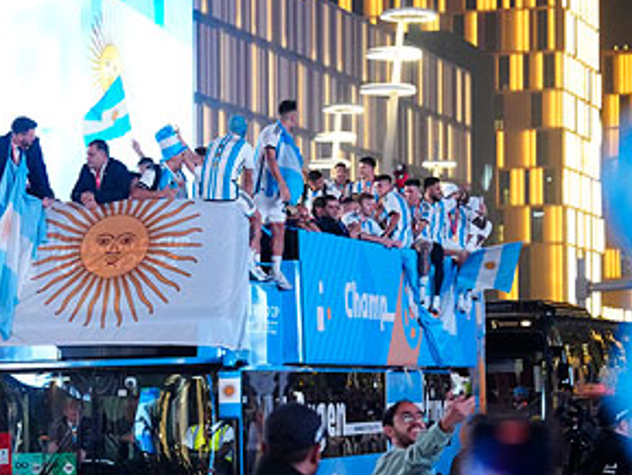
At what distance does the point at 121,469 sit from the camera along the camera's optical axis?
13976 mm

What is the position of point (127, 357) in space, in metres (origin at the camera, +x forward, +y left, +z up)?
(14.41, 1.49, -0.95)

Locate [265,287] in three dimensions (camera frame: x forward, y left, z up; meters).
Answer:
(15.35, 0.42, -0.42)

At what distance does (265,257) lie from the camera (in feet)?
50.6

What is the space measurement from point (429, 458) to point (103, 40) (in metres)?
47.8

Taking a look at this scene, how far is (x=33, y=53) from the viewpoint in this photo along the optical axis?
59.1 m

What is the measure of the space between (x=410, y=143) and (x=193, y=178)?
58.0m

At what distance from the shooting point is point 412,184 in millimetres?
22507

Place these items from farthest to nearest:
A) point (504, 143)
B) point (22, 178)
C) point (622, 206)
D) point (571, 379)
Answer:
point (504, 143)
point (571, 379)
point (22, 178)
point (622, 206)

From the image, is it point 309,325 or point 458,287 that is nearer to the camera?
point 309,325

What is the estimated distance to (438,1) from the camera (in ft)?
208

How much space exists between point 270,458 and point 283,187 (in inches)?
401

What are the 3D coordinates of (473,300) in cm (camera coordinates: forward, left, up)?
(2298, -199, -80)

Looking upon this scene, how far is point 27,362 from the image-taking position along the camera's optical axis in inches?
570

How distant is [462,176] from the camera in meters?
72.9

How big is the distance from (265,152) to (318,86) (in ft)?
180

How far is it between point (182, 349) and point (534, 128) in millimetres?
13331

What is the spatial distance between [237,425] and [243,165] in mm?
2425

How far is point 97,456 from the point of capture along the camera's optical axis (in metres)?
14.1

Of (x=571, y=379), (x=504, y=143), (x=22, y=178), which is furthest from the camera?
(x=504, y=143)

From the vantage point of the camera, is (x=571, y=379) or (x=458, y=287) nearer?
(x=458, y=287)

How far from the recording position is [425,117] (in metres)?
76.4

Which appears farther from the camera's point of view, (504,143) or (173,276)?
(504,143)
